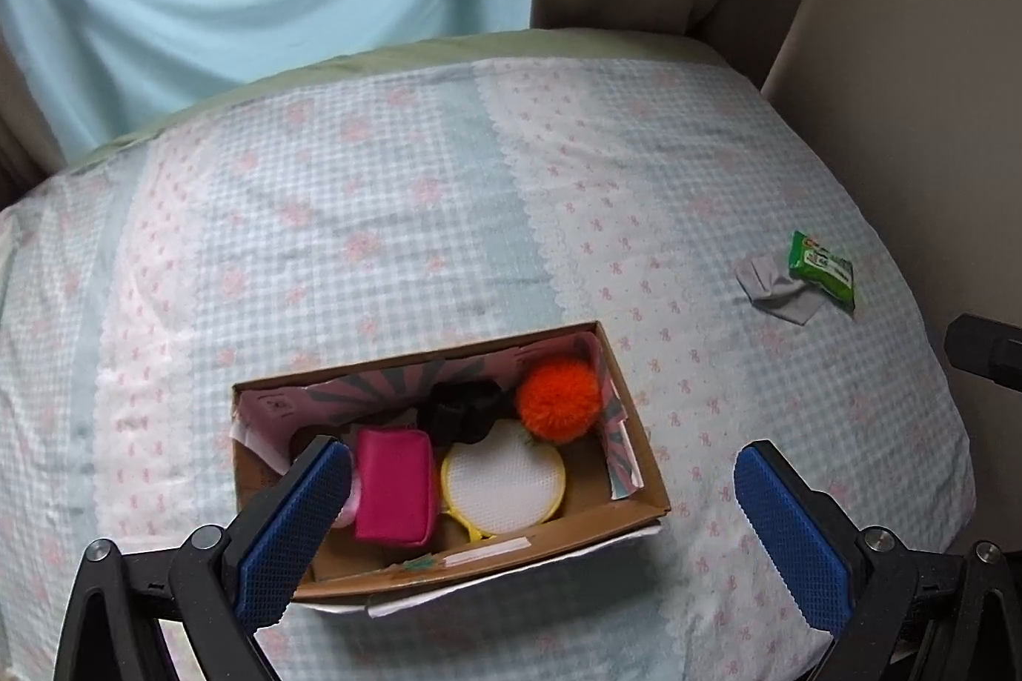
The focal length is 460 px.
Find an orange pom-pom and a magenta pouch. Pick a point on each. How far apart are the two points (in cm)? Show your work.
Orange pom-pom: pixel (559, 398), depth ≈ 36.3 cm
Magenta pouch: pixel (394, 462), depth ≈ 34.7 cm
Difference in the image plane ≈ 14.5 cm
Depth difference = 36.3 - 34.7 = 1.6 cm
Total distance = √(difference in the image plane² + depth difference²) = √(14.5² + 1.6²) = 14.6 cm
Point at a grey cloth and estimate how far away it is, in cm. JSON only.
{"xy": [765, 278], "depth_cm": 52.1}
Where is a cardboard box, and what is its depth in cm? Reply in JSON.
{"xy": [616, 495], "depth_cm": 37.4}
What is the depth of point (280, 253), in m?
0.475
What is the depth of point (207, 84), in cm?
74.5
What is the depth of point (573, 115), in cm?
62.7
